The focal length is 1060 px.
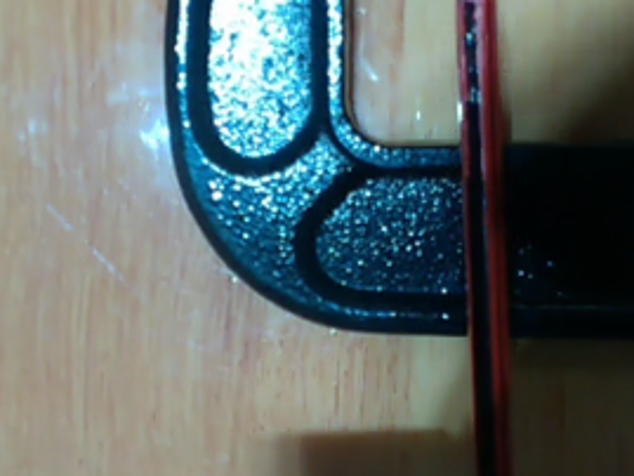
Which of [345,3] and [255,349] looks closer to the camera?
[345,3]

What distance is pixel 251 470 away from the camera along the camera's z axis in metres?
0.26

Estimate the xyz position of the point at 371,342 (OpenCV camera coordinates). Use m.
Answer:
(0.013, 0.026, 0.260)

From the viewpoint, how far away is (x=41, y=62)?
0.849 ft

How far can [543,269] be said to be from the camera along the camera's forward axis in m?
0.25

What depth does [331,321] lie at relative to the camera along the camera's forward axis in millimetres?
248

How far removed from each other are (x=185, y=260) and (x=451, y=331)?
0.219 ft

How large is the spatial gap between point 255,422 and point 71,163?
78 mm

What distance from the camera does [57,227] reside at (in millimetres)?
261

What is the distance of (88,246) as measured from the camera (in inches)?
10.28

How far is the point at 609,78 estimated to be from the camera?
0.25 m

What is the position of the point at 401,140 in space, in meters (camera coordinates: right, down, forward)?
(0.020, -0.023, 0.256)

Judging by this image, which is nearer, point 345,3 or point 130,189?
point 345,3

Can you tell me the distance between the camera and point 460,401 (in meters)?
0.26

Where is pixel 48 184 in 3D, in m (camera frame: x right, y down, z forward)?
(-0.066, -0.013, 0.260)

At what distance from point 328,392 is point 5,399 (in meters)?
0.08

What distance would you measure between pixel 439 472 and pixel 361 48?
105 millimetres

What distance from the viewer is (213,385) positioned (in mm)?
262

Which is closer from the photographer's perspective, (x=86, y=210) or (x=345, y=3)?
(x=345, y=3)

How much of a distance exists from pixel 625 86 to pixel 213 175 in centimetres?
9.9
